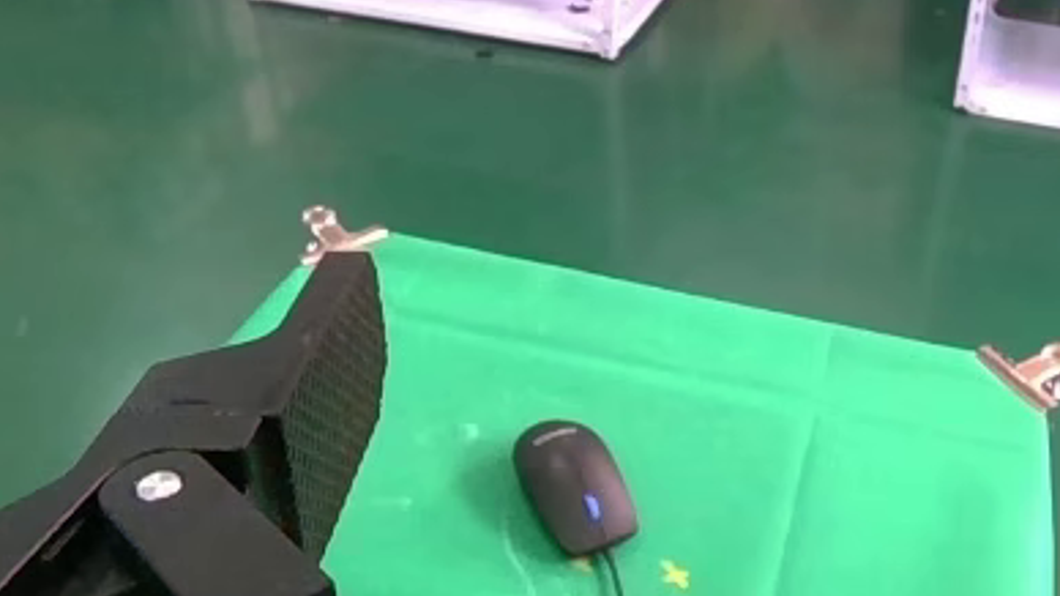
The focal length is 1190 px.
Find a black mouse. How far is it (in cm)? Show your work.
Location: (566, 466)
Edge pixels: (542, 422), (606, 549)
Apparent size = sqrt((606 - 542)^2 + (549 - 422)^2) = 142 px
True size ≈ 8.6 cm
Depth = focal length * true size / apparent size = 1190 * 8.6 / 142 = 72.1 cm
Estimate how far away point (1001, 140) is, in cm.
222.6
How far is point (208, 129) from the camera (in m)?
2.161
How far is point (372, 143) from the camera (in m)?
2.146
